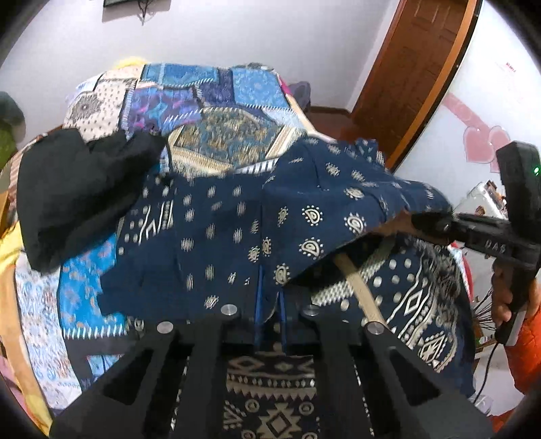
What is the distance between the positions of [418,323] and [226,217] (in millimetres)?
215

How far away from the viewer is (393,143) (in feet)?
5.344

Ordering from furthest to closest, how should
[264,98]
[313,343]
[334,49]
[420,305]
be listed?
1. [334,49]
2. [264,98]
3. [420,305]
4. [313,343]

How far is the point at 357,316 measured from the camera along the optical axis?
6.04 inches

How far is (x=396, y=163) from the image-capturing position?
3.767ft

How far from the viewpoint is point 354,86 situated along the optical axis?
177.9 cm

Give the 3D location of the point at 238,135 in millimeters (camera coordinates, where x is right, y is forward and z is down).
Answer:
(-52, 308, -130)

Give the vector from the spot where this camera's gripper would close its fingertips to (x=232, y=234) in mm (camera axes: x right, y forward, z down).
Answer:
(-36, 61, -20)

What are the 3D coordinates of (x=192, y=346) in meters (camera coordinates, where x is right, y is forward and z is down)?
(-0.029, 0.061, 0.047)

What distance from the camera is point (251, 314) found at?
7.9 cm

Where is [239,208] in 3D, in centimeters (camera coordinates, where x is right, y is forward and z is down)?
(-3.1, 20.2, -0.9)

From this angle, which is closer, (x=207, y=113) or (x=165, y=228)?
(x=165, y=228)

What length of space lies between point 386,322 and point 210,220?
195 millimetres

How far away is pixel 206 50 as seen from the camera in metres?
0.951

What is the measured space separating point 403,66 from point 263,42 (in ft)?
4.220

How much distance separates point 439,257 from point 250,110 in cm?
57.1

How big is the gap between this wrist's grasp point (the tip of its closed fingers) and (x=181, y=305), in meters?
0.094

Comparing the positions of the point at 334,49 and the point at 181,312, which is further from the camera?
the point at 334,49

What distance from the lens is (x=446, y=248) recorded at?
0.236 meters

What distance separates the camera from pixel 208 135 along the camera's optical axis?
0.302 m

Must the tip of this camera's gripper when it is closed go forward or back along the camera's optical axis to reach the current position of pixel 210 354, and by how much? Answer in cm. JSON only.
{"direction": "back", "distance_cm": 7.6}

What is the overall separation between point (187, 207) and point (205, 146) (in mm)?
132

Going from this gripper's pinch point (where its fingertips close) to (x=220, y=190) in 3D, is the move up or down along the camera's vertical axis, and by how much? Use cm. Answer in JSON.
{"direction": "up", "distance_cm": 6.5}

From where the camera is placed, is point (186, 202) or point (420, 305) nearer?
point (420, 305)

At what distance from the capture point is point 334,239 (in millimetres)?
118

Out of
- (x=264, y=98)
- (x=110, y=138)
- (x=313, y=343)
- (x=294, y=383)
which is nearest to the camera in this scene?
(x=313, y=343)

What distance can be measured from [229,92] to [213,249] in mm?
539
